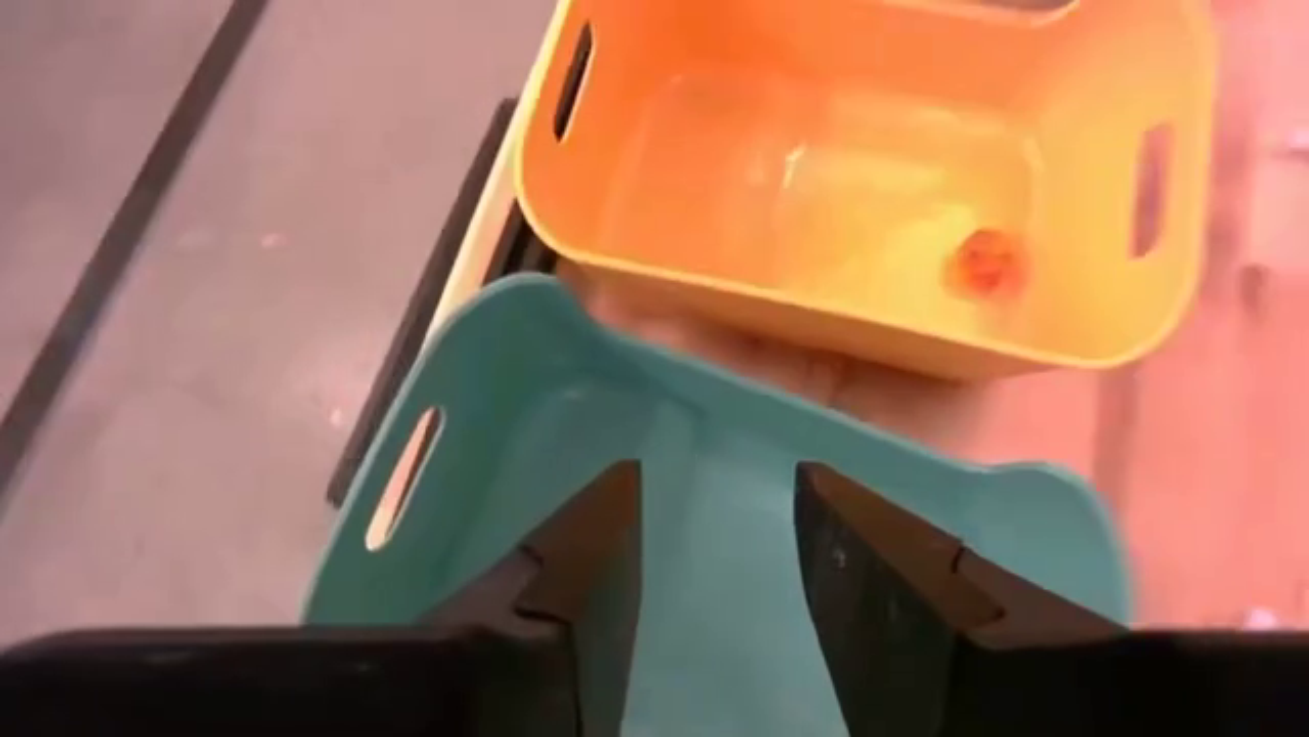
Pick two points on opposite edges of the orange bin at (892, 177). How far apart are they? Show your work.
Real size ≈ 20.3 cm
Edge pixels: (518, 189), (1205, 189)
Size in the image = 1205 - 518 = 687 px
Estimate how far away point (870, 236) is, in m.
0.274
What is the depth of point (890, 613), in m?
0.071
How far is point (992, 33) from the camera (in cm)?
24.7
